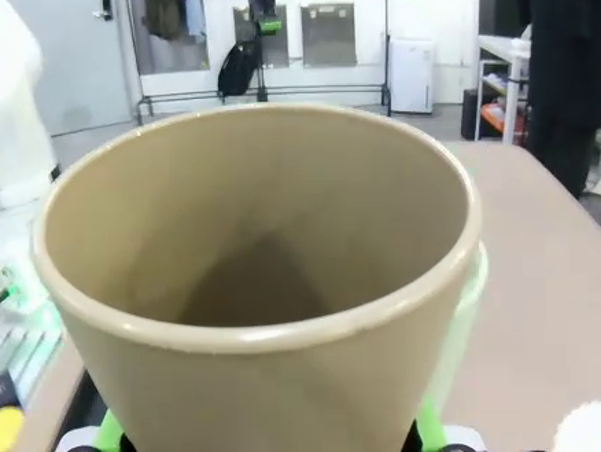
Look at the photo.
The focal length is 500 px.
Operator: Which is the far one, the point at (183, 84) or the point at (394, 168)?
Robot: the point at (183, 84)
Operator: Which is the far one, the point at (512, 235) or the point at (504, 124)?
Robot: the point at (504, 124)
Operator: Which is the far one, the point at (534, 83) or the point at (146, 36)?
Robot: the point at (146, 36)
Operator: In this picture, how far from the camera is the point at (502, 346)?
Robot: about 0.39 metres
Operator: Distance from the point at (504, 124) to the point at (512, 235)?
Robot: about 2.41 metres
